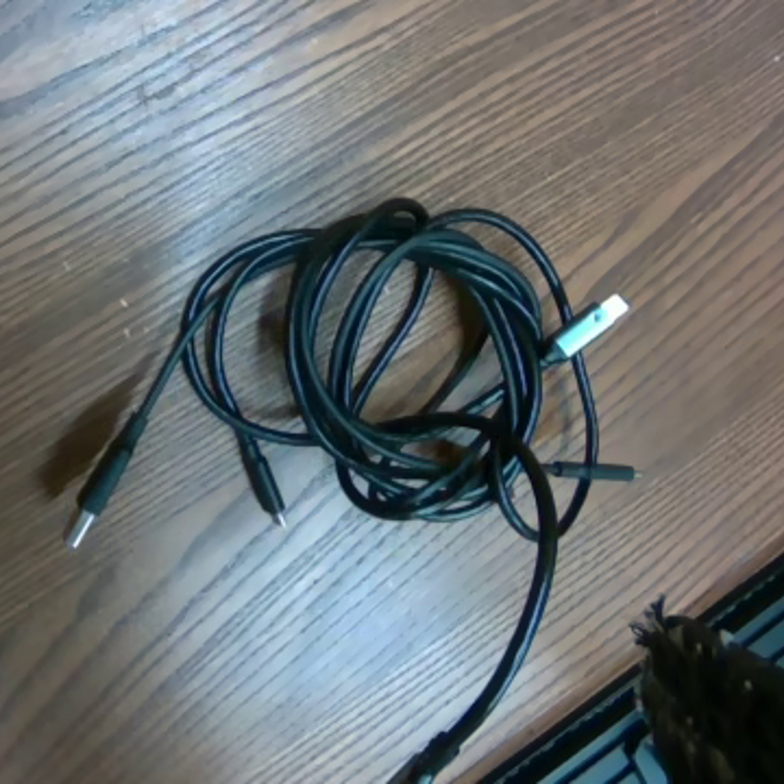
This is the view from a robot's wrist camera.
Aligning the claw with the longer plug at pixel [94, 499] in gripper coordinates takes 0.072 metres to the left and 0.066 metres down.
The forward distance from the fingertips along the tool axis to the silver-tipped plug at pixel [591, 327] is 0.168 metres.
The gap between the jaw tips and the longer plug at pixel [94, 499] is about 0.162 metres.
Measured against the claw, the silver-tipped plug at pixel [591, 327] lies right.
